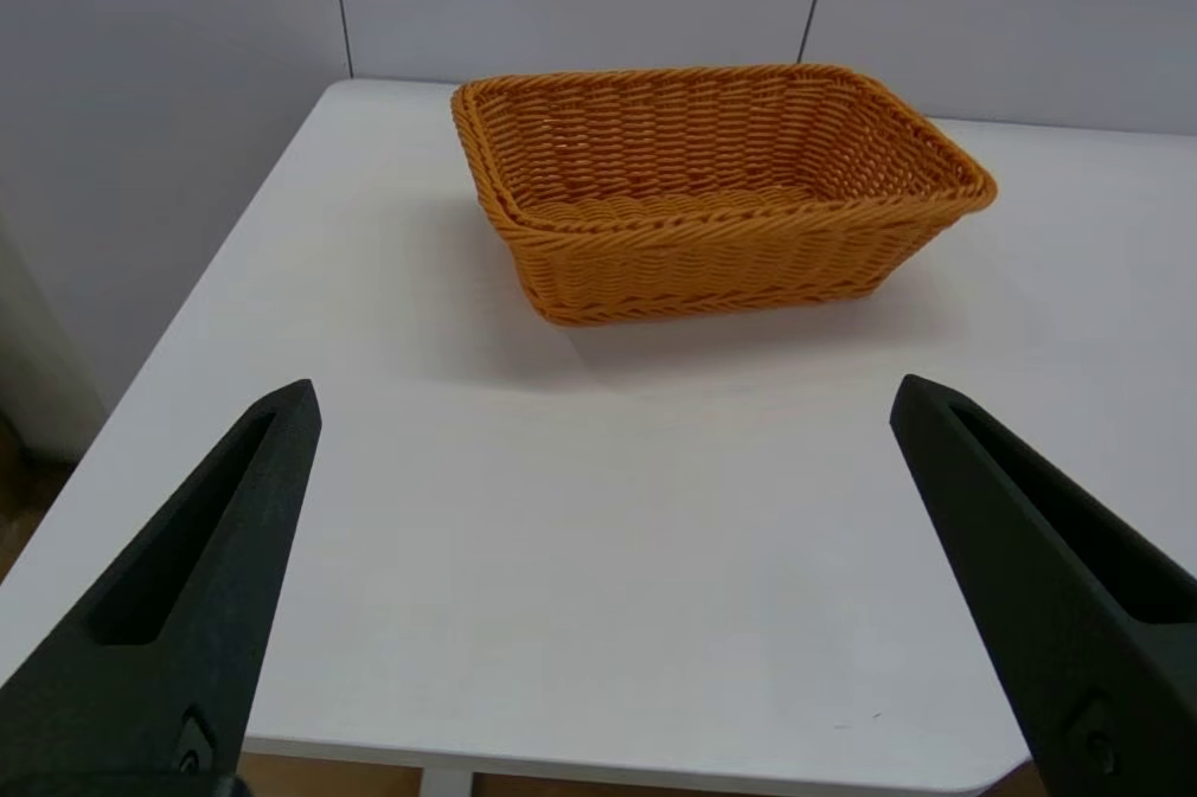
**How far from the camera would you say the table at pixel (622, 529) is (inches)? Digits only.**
14.4

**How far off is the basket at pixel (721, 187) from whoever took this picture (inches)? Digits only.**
23.0

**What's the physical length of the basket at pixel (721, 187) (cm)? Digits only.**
29.6

